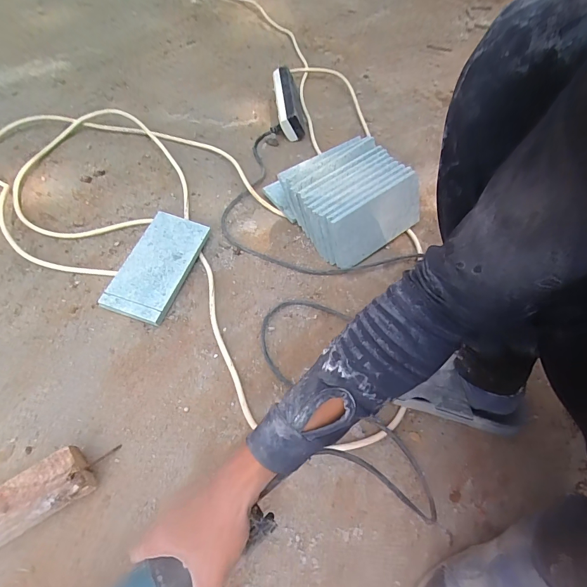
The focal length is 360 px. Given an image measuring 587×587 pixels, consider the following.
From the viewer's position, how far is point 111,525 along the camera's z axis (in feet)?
1.403

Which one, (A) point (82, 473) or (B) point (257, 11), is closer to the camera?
(A) point (82, 473)

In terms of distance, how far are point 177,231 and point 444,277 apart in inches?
19.98

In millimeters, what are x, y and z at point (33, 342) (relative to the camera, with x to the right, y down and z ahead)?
(-401, 77, 559)

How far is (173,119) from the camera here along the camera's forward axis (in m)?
0.894

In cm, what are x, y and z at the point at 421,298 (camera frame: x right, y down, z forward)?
(10.2, 0.4, 28.8)

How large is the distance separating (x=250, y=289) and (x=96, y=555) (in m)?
0.418

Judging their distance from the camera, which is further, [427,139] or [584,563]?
[427,139]

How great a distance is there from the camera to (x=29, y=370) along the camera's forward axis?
21.04 inches

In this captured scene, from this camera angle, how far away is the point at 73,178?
76.1 centimetres

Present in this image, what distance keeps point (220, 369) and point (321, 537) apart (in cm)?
26.2

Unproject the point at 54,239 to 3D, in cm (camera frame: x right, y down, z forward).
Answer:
(-43.3, -9.6, 66.7)

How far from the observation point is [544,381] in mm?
580

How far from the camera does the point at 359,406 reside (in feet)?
0.976

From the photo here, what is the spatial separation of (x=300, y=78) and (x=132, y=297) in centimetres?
79.3

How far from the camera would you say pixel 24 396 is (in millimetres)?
513

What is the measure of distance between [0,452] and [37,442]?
0.047 m

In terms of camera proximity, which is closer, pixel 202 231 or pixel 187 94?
pixel 202 231

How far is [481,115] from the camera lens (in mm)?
262

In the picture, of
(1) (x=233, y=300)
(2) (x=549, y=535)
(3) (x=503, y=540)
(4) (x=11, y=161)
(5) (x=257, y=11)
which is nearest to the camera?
(2) (x=549, y=535)

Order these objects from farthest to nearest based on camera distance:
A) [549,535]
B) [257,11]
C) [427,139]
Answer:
[257,11]
[427,139]
[549,535]

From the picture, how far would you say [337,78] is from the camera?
1.006 meters

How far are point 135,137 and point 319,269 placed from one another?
0.526 m
